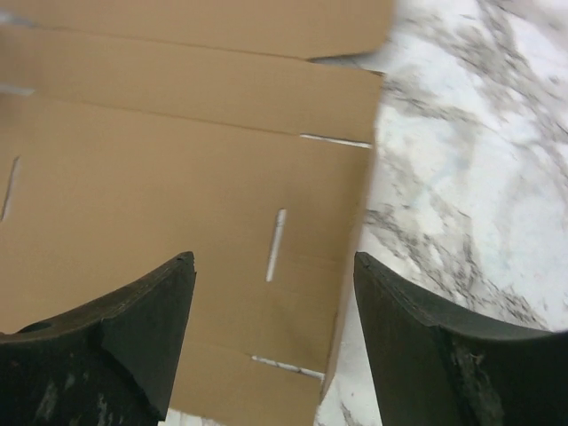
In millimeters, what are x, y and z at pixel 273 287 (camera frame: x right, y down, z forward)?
(-10, 57, 279)

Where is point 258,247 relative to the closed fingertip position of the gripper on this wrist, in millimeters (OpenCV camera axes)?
(-17, 6, 133)

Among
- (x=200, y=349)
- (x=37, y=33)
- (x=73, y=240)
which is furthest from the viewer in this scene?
(x=37, y=33)

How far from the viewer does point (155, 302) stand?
10.6cm

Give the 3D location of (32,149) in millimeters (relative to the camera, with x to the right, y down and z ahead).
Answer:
(-238, -62, 321)

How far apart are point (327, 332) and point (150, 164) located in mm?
205

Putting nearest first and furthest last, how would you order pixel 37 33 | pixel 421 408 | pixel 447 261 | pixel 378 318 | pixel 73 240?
pixel 421 408, pixel 378 318, pixel 447 261, pixel 73 240, pixel 37 33

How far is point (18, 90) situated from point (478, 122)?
412mm

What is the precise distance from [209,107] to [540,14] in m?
0.270

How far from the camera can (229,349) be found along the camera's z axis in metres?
0.281

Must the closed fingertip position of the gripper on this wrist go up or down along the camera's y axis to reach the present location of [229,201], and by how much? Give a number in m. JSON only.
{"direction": "up", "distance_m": 0.032}

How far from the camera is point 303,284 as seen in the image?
0.275m

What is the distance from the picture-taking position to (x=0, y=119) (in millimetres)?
328

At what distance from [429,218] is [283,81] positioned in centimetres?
16.2

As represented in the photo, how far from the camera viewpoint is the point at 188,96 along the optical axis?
0.986 ft

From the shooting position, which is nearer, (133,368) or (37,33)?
(133,368)

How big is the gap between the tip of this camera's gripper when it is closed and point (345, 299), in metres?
0.139

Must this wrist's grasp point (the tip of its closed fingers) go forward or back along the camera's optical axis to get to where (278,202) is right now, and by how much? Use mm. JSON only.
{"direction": "forward", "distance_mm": 134}

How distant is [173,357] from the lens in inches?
4.80

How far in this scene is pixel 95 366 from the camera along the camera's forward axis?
0.073 m

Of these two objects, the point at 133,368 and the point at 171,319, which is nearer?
the point at 133,368

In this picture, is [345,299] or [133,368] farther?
[345,299]

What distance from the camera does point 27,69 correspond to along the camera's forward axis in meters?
0.327

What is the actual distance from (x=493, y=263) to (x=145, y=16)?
36.1 centimetres

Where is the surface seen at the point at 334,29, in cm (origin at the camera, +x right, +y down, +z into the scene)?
(3.9, -15.4, 28.7)

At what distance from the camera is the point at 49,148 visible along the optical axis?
12.53 inches

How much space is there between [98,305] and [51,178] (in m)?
0.286
